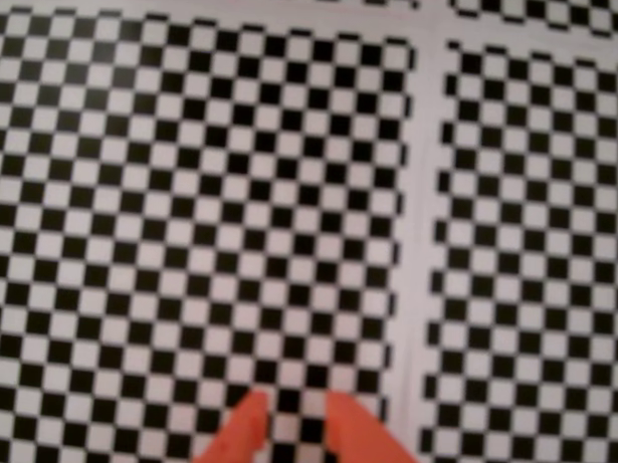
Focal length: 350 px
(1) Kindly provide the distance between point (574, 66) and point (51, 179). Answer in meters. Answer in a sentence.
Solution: A straight line from point (574, 66) to point (51, 179) would be 0.136 m long.
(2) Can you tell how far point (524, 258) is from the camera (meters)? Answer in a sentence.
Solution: The camera sees point (524, 258) at a depth of 0.087 m.
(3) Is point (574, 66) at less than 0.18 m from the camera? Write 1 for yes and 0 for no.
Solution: 1
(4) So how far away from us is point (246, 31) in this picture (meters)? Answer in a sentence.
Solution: Point (246, 31) sits 0.089 m from the camera.
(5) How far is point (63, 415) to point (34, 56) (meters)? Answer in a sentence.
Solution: The segment joining point (63, 415) and point (34, 56) has a length of 0.088 m.
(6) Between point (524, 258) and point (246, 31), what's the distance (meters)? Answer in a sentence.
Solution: In the real scene, point (524, 258) and point (246, 31) are separated by 0.091 m, point to point.
